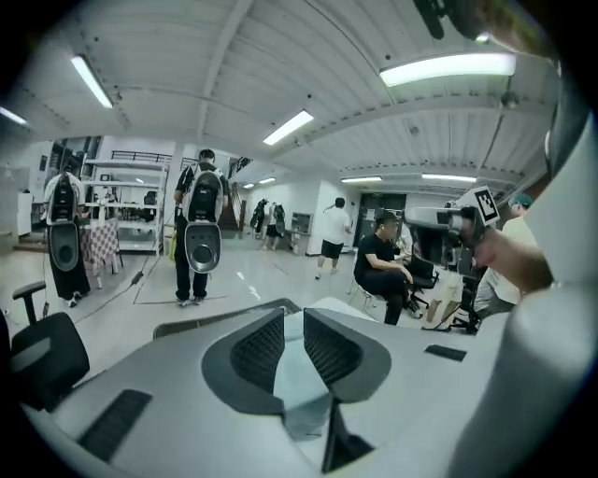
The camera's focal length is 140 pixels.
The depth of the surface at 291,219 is 485.3 cm.
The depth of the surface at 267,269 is 281.6 cm.
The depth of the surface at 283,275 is 262.4 cm.
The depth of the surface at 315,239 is 435.9 cm.
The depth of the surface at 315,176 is 416.2 cm.
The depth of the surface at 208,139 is 269.5 cm.
